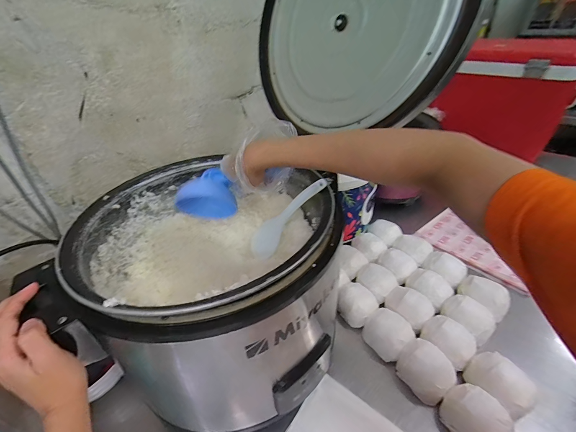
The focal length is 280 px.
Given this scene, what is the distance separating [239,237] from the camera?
1.739 ft

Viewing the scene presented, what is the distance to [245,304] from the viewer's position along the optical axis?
0.281m

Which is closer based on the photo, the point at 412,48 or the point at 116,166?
the point at 412,48

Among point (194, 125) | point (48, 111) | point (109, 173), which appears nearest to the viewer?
point (48, 111)

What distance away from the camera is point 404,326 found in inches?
20.79

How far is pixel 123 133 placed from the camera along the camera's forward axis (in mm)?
498

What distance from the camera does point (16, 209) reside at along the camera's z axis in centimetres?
43.4

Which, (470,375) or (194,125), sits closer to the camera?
(470,375)

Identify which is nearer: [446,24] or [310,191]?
[446,24]

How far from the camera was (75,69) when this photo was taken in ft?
1.382

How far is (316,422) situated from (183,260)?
1.133ft

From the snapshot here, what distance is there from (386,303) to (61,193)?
0.628 metres

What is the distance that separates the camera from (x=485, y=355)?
1.509 feet

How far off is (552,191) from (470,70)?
0.949m

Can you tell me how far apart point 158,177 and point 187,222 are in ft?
0.326

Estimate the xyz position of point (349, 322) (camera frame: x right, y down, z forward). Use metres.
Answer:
(0.123, 0.213, 0.565)

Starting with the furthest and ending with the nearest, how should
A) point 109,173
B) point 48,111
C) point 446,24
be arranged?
1. point 109,173
2. point 48,111
3. point 446,24

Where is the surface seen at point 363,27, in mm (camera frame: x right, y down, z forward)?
(107, -267, 401)

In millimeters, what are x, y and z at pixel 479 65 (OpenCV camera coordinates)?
(600, -471, 889)

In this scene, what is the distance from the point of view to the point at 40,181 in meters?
0.441

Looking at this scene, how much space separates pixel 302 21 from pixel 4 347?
0.570 meters

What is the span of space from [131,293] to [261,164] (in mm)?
289

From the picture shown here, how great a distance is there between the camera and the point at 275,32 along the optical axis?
52.4cm
